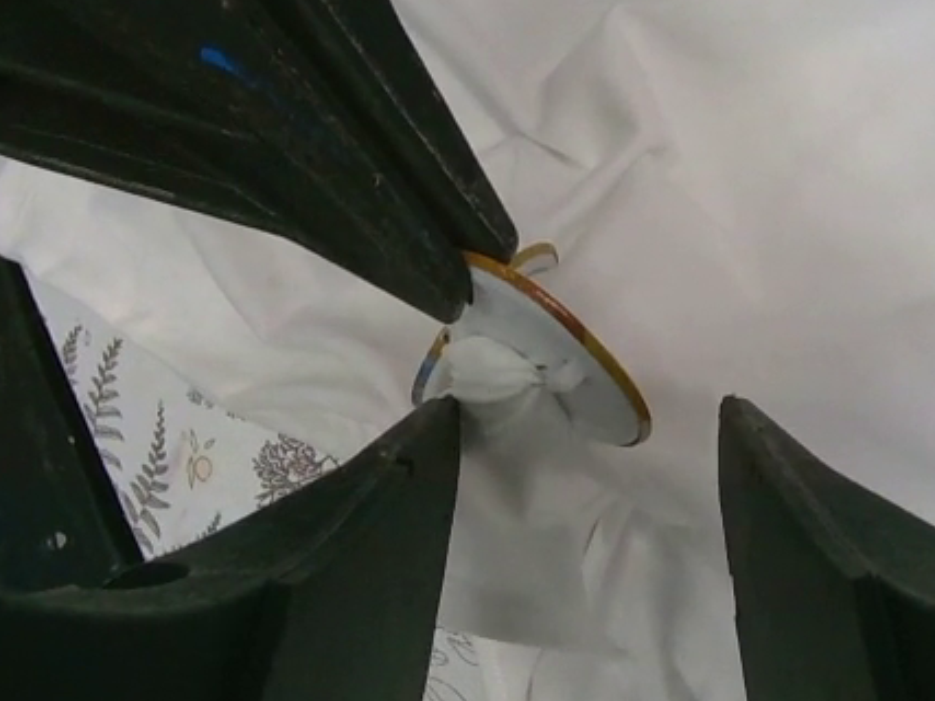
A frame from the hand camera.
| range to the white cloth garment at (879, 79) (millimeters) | 204 |
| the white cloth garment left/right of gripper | right |
